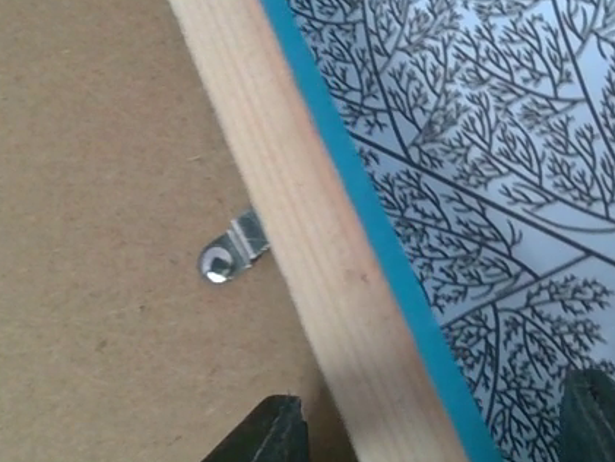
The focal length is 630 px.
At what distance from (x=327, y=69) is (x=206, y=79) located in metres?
0.029

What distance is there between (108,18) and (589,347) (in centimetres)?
10.7

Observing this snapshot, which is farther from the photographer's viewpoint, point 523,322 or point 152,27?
point 152,27

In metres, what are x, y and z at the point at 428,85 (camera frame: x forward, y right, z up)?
(0.110, 0.022, 0.026)

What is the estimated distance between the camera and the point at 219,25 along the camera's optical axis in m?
0.099

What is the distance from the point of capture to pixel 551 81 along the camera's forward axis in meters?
0.102

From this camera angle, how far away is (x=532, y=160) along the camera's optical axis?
102mm

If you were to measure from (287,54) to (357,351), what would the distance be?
46mm

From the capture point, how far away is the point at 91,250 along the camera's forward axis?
12.1 cm

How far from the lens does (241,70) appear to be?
97 millimetres

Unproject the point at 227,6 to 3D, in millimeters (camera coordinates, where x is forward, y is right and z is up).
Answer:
(99, -12, 35)

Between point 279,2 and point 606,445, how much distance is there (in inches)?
3.37

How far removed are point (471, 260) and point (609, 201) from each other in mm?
25

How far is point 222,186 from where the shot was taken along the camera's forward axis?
4.47 inches

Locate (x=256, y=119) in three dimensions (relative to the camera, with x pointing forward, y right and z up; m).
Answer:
(0.095, -0.007, 0.017)

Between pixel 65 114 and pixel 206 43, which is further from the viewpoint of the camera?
pixel 65 114

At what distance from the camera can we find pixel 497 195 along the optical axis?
104 millimetres

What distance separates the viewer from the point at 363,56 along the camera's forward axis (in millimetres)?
116

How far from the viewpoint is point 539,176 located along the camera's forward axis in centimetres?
10.1

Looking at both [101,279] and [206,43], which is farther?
[101,279]

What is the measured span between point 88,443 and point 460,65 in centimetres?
9.4
